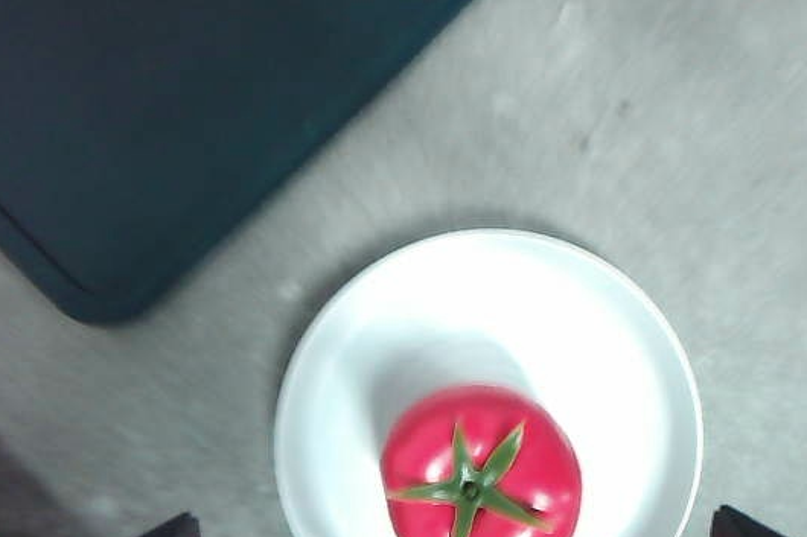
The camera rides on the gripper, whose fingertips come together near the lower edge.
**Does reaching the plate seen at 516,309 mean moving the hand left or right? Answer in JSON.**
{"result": "right"}

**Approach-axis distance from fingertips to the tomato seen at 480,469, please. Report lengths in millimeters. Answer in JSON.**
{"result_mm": 117}

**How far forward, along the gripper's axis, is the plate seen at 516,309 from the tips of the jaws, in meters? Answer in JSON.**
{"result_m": 0.190}

